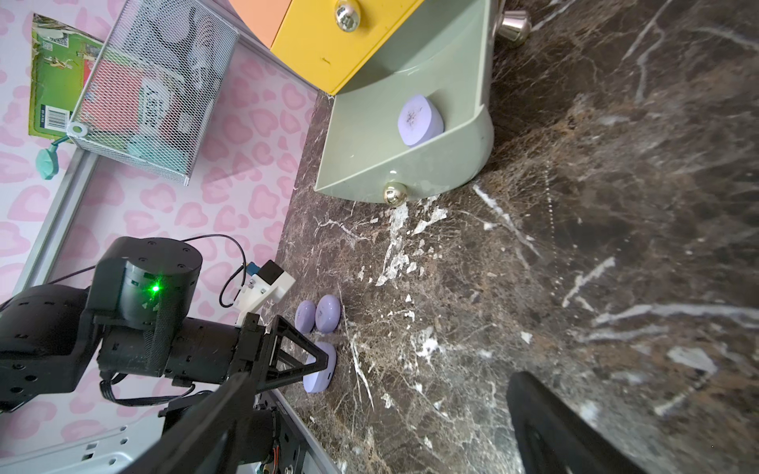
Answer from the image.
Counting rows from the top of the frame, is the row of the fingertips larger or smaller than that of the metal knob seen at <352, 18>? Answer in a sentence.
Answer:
The row number is larger for the fingertips.
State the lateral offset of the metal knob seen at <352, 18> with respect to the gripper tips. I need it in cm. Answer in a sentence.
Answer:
It's 2.2 cm left.
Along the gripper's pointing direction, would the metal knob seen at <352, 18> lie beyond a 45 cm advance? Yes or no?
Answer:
No
